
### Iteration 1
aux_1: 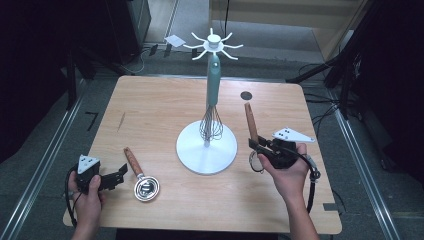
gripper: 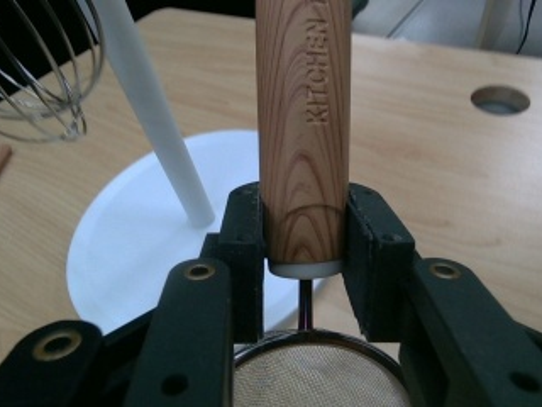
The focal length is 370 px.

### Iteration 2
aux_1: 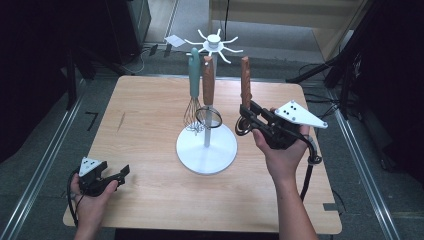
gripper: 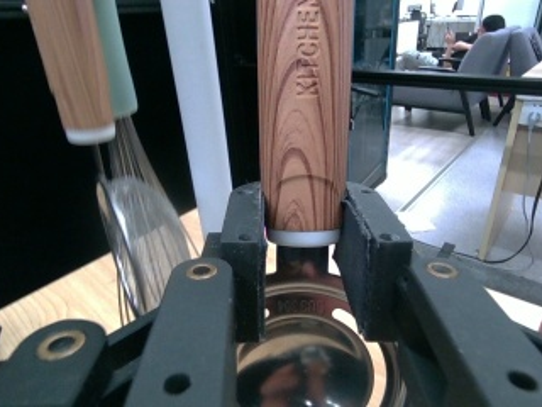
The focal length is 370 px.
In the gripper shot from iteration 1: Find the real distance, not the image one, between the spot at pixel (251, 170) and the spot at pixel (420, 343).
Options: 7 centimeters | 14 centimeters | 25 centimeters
25 centimeters
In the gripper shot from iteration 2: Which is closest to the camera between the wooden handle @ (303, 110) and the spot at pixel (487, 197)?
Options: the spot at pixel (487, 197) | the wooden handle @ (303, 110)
the wooden handle @ (303, 110)
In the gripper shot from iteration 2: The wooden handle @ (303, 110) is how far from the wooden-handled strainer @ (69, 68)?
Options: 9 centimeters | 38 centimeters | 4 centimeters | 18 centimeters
9 centimeters
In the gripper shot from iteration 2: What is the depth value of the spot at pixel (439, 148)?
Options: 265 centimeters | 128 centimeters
265 centimeters
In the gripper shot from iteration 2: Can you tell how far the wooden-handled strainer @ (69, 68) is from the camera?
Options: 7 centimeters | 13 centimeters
13 centimeters
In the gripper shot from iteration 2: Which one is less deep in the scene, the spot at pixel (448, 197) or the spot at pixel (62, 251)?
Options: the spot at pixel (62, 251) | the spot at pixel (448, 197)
the spot at pixel (62, 251)
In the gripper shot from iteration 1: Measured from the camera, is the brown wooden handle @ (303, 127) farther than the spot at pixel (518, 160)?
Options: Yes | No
No
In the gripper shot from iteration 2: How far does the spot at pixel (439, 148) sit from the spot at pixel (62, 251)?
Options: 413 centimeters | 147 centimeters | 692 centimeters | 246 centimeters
246 centimeters
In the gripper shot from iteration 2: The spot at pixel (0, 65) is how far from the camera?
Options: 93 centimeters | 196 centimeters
93 centimeters
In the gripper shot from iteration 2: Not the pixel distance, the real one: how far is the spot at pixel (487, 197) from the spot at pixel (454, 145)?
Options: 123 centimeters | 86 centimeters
86 centimeters
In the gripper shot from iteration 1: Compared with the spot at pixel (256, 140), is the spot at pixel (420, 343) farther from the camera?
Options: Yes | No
No
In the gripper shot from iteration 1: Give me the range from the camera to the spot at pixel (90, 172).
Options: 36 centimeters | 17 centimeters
36 centimeters
